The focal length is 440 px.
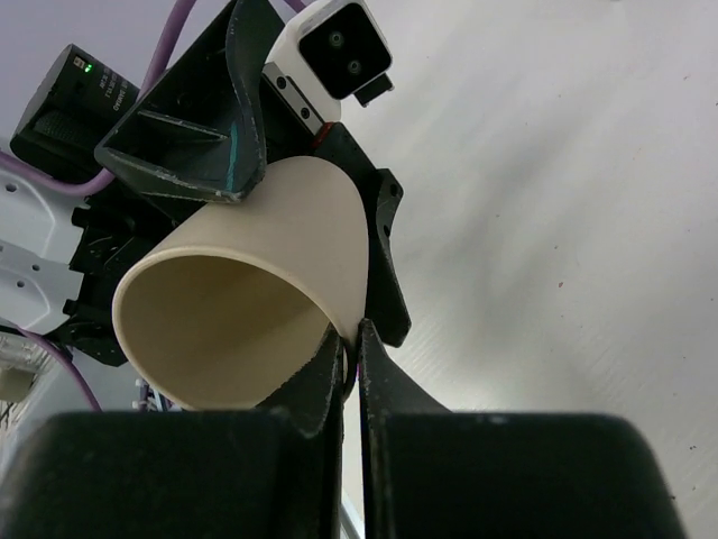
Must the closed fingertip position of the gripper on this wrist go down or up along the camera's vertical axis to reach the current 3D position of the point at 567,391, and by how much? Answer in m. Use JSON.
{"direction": "down", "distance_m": 0.047}

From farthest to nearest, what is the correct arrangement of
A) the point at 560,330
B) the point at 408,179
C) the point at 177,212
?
the point at 408,179 → the point at 560,330 → the point at 177,212

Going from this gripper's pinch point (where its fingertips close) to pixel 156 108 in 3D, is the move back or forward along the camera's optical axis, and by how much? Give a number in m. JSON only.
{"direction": "forward", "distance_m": 0.020}

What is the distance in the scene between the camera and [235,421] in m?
0.034

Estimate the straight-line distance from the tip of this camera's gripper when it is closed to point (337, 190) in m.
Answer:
0.057

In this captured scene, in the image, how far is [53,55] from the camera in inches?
21.64

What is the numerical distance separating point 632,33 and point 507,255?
18.2 centimetres

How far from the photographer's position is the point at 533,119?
33.0cm

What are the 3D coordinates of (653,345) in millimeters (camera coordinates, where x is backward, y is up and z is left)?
(-229, -39, -156)

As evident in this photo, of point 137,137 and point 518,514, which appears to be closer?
point 518,514

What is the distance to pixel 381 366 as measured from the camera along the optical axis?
0.337 feet

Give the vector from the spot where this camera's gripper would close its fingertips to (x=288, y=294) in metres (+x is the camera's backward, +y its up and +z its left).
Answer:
(-0.047, 0.010, 0.028)

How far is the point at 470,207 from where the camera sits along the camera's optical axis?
336 millimetres

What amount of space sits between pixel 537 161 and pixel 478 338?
0.445 ft

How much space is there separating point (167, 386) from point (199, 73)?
4.83 inches

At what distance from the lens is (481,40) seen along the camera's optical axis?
39.8 cm

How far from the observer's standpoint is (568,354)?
0.253 metres

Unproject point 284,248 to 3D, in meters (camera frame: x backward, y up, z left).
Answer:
(-0.127, 0.006, 0.021)

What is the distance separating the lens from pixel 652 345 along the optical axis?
0.229 m

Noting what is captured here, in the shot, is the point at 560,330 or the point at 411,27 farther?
the point at 411,27

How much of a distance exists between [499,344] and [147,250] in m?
0.240

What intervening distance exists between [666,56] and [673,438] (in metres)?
0.239

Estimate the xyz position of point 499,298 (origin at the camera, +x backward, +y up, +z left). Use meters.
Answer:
(-0.293, -0.018, -0.096)

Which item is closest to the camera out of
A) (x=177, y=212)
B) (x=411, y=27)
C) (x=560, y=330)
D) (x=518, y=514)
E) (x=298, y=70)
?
(x=518, y=514)

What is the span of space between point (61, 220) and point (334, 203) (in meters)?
0.205

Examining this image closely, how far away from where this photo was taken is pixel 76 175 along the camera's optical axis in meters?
0.247
